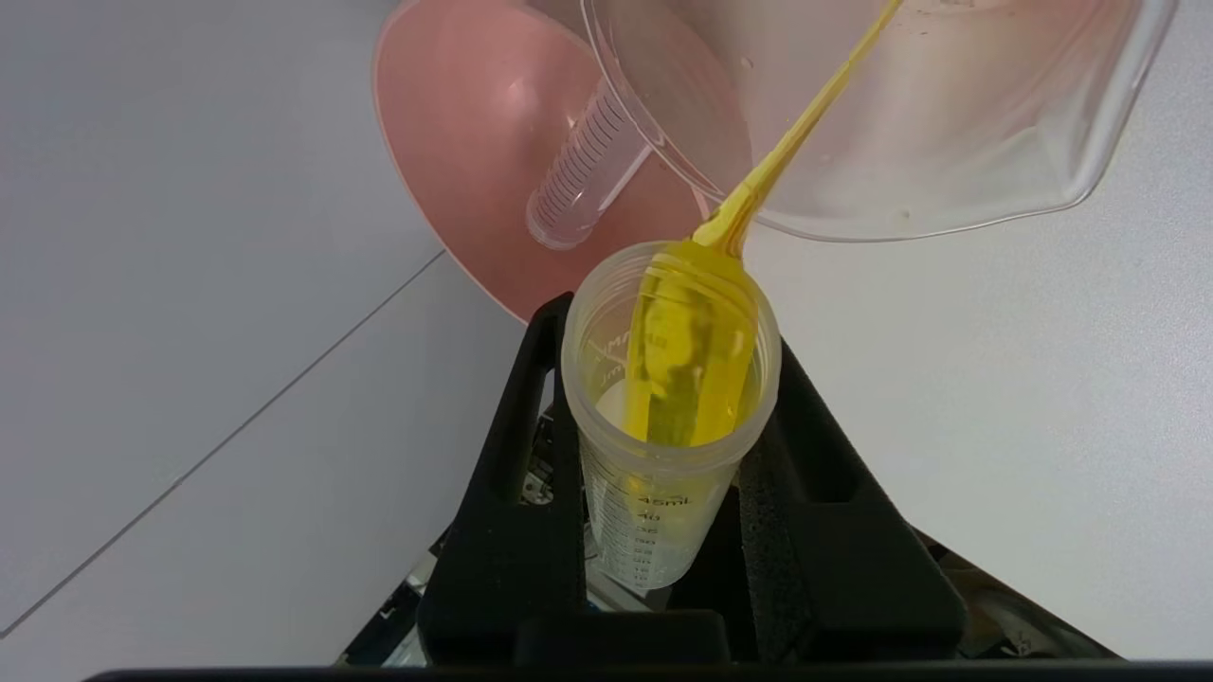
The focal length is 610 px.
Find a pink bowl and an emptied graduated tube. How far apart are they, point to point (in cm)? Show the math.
Pink bowl: at (486, 74), depth ≈ 23.8 cm
Emptied graduated tube: at (604, 152), depth ≈ 21.4 cm
Difference across the image ≈ 5.9 cm
Depth difference = 23.8 − 21.4 = 2.4 cm
Distance = √(difference across the image² + depth difference²) = √(5.9² + 2.4²) = 6.4 cm
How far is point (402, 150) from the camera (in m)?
0.249
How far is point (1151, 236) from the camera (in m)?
0.178
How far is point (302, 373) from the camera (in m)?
0.372
